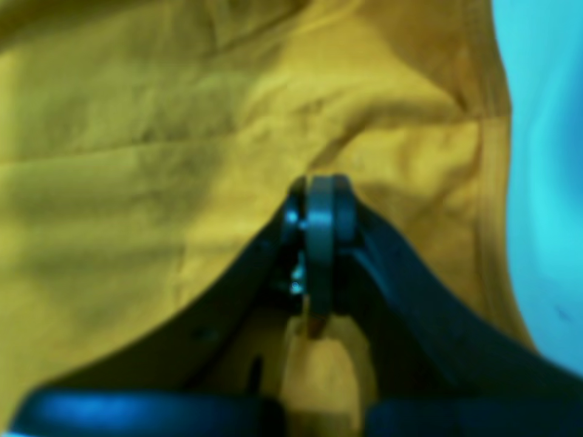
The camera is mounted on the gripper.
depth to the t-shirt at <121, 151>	141 millimetres
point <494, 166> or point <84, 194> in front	point <494, 166>
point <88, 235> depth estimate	142 millimetres
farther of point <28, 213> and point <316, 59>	point <28, 213>
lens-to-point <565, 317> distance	104 millimetres
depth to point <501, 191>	108 millimetres
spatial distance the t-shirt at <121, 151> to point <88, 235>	36 millimetres
